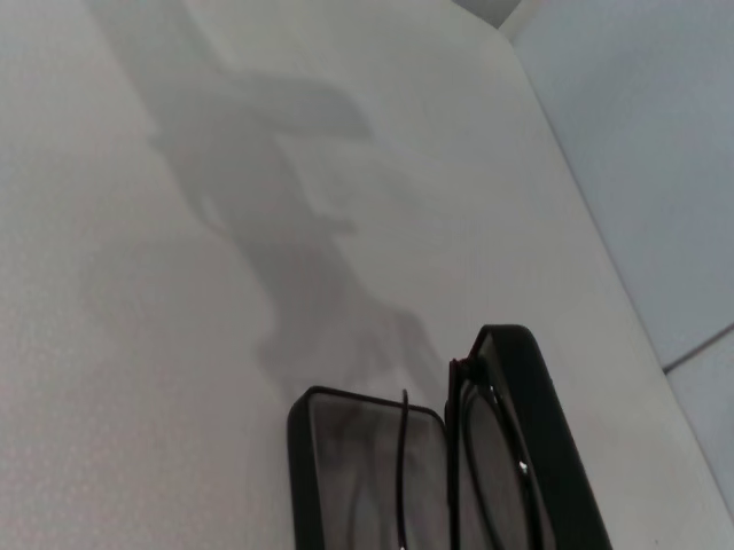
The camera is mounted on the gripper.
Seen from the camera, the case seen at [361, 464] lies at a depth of 0.26 metres.
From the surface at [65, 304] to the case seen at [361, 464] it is 0.12 metres.
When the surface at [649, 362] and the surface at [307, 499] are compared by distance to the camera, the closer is the surface at [307, 499].
